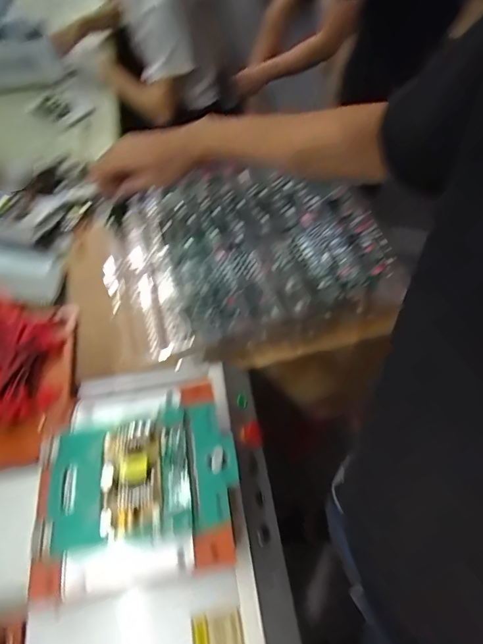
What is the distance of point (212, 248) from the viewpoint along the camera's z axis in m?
0.660

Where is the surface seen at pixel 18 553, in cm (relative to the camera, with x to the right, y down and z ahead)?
(-26.0, 26.9, 45.3)

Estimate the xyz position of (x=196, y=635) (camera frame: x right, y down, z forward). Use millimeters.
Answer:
(-47, 326, 407)

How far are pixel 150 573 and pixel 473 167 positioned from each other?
0.552m

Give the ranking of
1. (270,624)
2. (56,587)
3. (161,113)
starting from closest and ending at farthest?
(56,587), (270,624), (161,113)

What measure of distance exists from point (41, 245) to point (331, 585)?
1.182m

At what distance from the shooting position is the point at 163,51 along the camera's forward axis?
1.022 meters

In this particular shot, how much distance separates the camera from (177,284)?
0.631m

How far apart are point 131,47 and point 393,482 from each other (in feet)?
4.139

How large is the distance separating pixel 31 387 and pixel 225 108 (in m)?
1.169

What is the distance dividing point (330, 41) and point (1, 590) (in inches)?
63.54

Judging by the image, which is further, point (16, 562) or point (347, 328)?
point (347, 328)

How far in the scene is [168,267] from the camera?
648mm

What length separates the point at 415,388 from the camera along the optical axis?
0.500 metres

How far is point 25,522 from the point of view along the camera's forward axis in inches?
18.42

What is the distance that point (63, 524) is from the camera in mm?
394

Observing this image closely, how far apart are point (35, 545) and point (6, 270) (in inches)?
25.00

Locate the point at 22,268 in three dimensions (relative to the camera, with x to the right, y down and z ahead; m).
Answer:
(-0.479, -0.117, 0.852)

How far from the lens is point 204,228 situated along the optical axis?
2.223 feet

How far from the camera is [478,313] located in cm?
48.3

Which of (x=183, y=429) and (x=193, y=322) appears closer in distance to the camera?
(x=183, y=429)

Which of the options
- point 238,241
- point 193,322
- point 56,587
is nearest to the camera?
point 56,587

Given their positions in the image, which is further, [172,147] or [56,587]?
[172,147]
